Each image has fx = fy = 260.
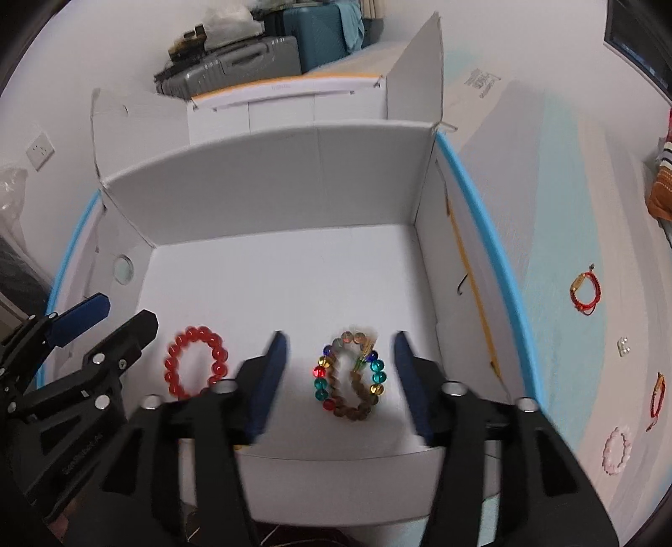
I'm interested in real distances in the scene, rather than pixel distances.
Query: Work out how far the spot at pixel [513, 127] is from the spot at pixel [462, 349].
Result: 60.8 cm
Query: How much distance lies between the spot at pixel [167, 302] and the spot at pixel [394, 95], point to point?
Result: 38.9 cm
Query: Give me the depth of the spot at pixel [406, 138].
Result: 17.8 cm
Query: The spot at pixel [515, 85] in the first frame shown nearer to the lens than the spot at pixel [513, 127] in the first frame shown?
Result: no
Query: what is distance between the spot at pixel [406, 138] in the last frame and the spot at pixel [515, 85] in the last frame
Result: 93.0 cm
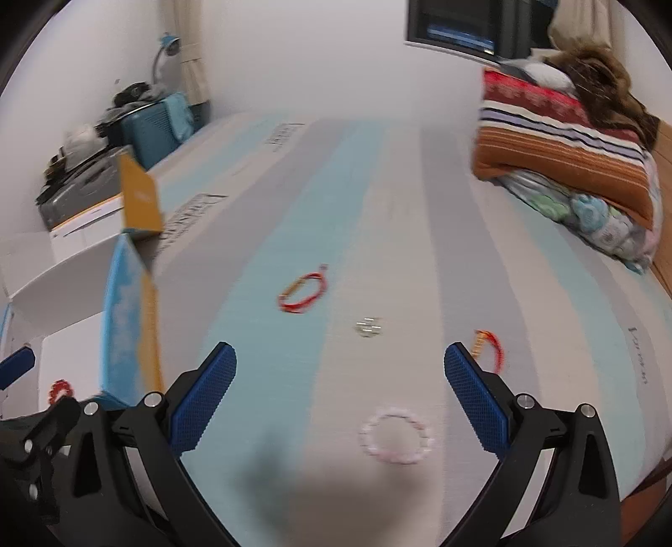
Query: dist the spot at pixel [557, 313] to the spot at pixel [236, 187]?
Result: 76.3 cm
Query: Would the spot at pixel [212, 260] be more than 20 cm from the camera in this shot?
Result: yes
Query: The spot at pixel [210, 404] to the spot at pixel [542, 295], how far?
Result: 50.1 cm
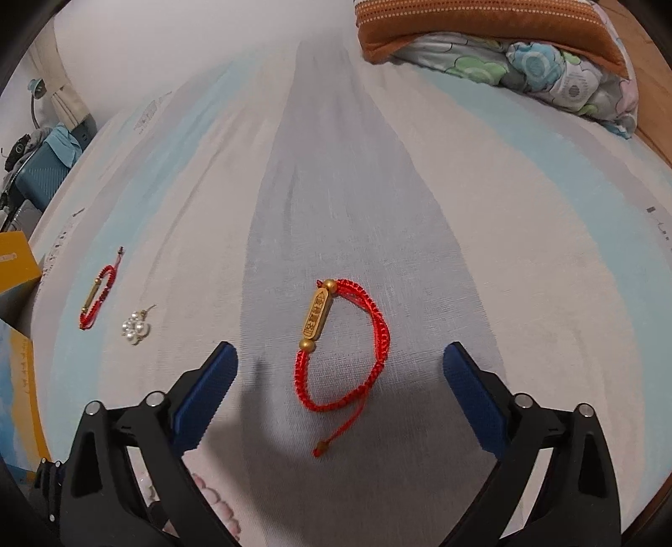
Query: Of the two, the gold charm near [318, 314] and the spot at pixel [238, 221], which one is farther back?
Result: the spot at pixel [238, 221]
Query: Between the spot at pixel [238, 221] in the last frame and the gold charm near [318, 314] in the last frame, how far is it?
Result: 11.5 cm
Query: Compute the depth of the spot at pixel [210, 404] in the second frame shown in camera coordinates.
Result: 8.1 cm
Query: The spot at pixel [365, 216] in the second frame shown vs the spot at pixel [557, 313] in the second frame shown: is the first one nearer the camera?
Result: no
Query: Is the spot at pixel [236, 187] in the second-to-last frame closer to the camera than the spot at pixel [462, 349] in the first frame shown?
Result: no
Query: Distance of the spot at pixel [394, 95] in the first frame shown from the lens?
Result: 29.4 cm
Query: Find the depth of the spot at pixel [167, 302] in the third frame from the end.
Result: 23.4 cm
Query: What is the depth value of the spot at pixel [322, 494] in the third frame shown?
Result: 9.6 cm
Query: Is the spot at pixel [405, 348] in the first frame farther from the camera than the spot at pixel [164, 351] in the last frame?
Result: no
